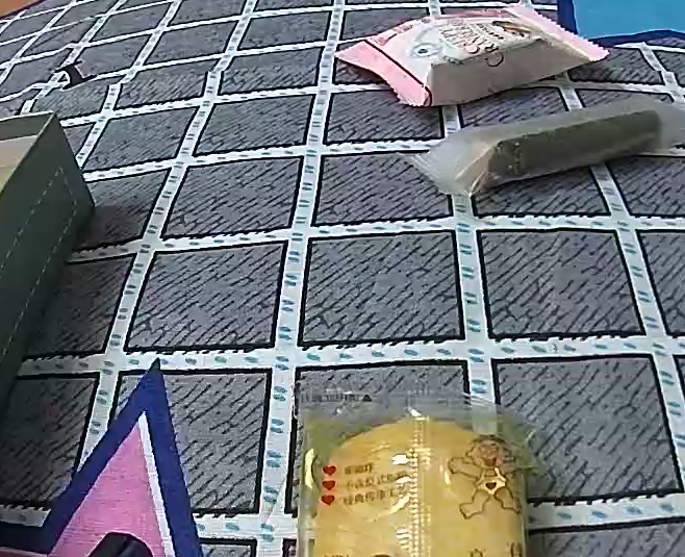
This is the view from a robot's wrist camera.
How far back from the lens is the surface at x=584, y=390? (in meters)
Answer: 0.126 meters
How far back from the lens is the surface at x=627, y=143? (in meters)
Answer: 0.176 meters
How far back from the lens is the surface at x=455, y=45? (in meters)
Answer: 0.198 meters
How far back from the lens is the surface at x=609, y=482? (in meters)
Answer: 0.111 meters
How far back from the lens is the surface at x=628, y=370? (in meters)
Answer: 0.128 meters
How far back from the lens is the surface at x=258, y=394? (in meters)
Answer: 0.134 meters
